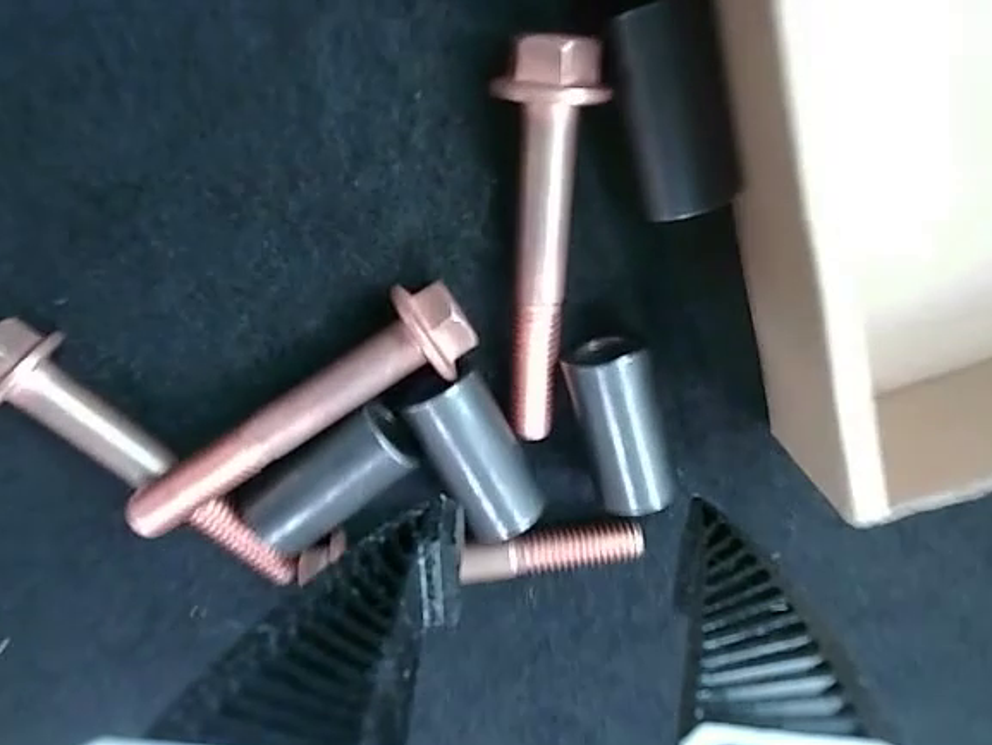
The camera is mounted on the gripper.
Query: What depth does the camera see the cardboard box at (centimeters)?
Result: 13.0
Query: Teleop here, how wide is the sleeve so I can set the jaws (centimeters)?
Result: 1.7
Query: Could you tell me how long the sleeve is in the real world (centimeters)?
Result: 4.0
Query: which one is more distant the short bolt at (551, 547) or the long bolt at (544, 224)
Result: short bolt
